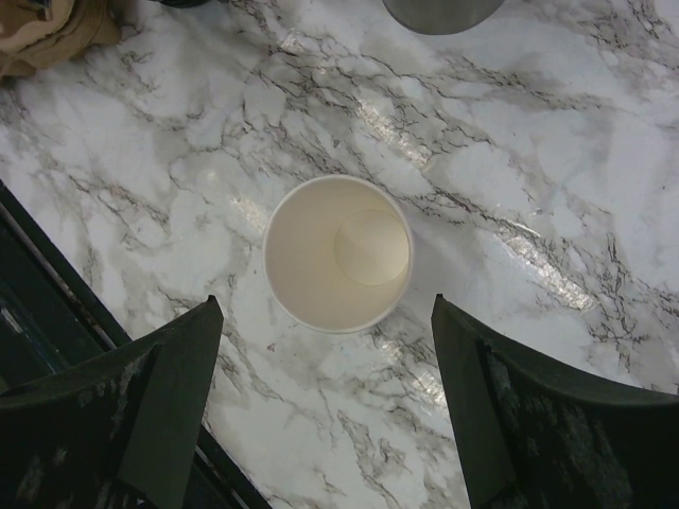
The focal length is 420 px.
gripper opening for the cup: 3.5 inches
